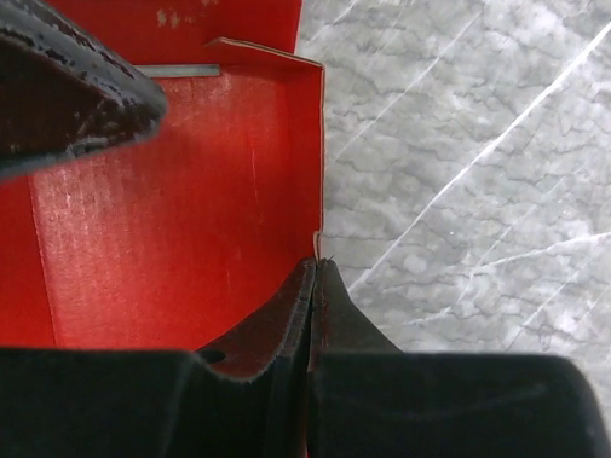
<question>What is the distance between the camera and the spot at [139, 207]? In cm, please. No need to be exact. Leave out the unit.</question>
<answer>15</answer>
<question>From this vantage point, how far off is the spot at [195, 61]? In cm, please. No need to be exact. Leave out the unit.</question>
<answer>14</answer>
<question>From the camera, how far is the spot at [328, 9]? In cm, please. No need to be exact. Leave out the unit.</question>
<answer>15</answer>
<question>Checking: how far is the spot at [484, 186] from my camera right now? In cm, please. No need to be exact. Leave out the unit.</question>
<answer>18</answer>
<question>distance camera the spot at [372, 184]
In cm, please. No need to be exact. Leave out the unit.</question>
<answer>17</answer>
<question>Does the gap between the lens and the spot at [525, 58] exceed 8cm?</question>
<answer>yep</answer>
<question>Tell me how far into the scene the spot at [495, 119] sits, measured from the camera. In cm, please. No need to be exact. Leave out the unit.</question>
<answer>18</answer>
